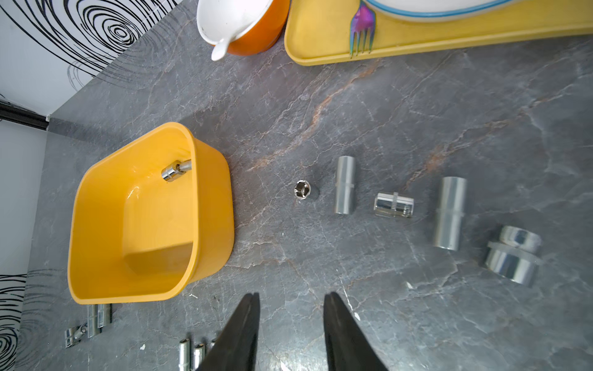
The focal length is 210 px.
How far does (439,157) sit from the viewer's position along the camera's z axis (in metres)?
0.164

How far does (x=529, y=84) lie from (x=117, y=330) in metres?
0.537

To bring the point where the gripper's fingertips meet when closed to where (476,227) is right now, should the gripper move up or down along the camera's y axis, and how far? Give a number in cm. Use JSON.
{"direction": "up", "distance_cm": 2.2}

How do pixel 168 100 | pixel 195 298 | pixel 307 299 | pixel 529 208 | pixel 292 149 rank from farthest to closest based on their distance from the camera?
pixel 168 100
pixel 195 298
pixel 292 149
pixel 307 299
pixel 529 208

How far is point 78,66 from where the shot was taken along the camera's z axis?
1.616ft

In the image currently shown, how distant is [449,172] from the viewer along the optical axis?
16.0 centimetres

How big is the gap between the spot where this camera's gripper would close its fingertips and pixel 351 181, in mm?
113

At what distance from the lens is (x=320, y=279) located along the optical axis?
7.54 inches

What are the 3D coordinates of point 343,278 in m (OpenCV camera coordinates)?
(0.047, 0.077, 0.183)

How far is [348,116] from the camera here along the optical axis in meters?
0.202

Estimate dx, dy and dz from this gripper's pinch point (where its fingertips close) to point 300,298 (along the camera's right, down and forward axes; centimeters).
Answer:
(0.9, 5.0, 10.2)

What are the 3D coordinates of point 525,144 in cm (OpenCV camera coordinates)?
(16.3, -2.6, 14.3)

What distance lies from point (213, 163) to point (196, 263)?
0.318 feet

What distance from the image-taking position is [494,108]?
153 mm

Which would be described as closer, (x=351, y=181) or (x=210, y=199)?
(x=351, y=181)

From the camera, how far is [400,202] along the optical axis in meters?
0.156

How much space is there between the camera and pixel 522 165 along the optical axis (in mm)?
142

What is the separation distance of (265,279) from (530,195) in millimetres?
219

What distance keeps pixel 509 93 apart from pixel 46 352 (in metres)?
0.776

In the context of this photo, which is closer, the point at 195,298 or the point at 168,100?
the point at 195,298

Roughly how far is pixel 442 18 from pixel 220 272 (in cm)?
30.5

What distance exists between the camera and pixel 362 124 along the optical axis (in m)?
0.195

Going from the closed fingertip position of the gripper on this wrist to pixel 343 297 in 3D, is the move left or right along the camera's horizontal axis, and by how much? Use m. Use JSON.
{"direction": "right", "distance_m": 0.046}

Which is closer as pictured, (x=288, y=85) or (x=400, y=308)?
(x=400, y=308)

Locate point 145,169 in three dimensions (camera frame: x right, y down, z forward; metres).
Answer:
(-0.209, -0.020, 0.301)

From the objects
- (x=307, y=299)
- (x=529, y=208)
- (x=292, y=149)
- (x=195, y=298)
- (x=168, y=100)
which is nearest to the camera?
(x=529, y=208)

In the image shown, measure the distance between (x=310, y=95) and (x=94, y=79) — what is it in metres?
0.577
